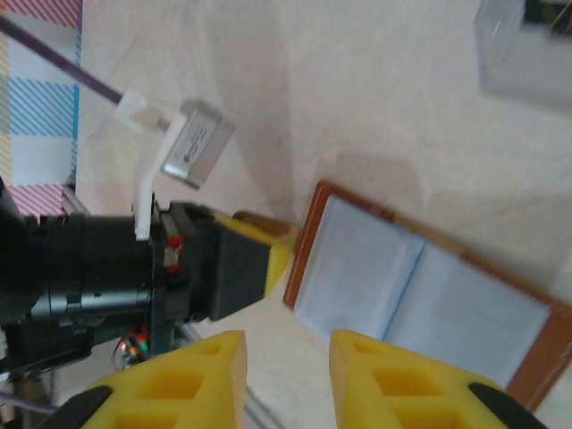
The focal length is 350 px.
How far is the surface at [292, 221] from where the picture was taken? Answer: About 26.5 cm
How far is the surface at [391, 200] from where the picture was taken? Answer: About 21.0 cm
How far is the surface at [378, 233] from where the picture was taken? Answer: About 20.7 cm
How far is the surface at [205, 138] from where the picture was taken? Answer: About 18.0 cm
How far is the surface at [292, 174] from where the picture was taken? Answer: About 26.0 cm
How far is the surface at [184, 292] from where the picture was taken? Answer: About 17.6 cm
